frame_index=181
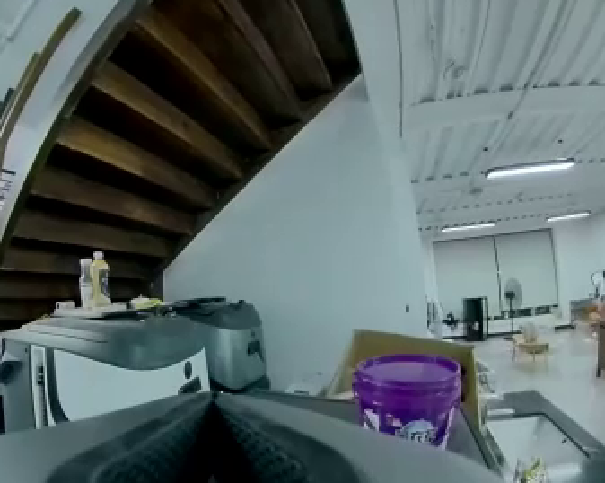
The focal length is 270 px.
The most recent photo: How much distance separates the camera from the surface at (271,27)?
I'd estimate 121.1cm.
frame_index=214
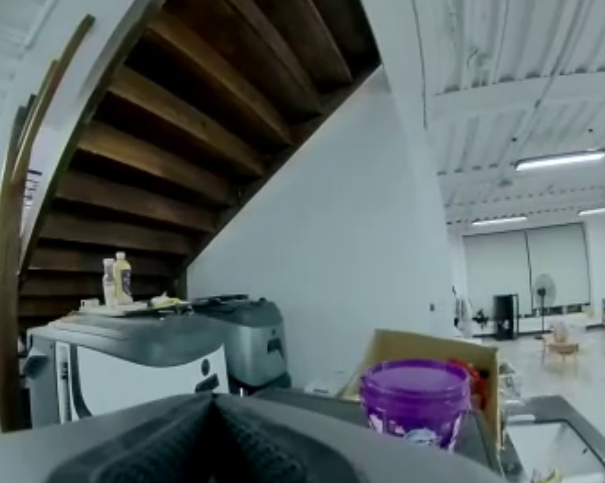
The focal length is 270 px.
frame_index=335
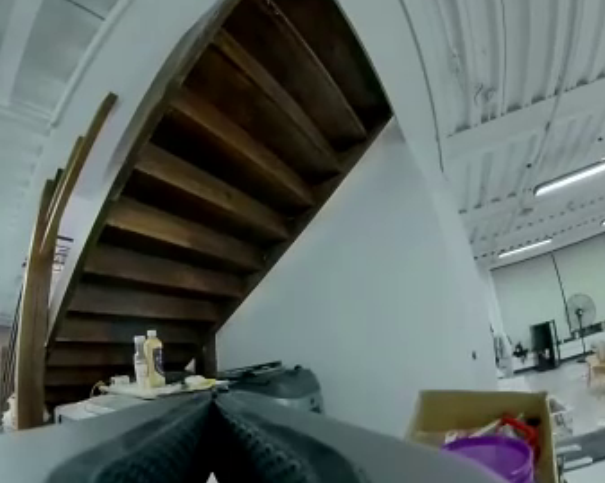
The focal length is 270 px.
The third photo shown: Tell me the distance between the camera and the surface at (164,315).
I'd say 159.2cm.
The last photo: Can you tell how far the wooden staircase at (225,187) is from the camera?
I'd say 140.1cm.
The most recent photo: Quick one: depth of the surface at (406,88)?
147.1cm from the camera.
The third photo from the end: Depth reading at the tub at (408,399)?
It's about 35.5cm away.
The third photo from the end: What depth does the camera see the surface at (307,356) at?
162.1cm, roughly.
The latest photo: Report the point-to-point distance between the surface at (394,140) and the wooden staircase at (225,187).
About 119.9cm.
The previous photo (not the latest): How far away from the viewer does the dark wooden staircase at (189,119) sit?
121.0cm from the camera.
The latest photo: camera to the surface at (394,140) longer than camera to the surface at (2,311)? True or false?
false
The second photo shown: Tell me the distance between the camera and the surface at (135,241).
About 157.8cm.
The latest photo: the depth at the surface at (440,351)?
It's 142.9cm away.
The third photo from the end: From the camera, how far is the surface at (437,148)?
About 315.7cm from the camera.
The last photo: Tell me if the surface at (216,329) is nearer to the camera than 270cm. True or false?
true
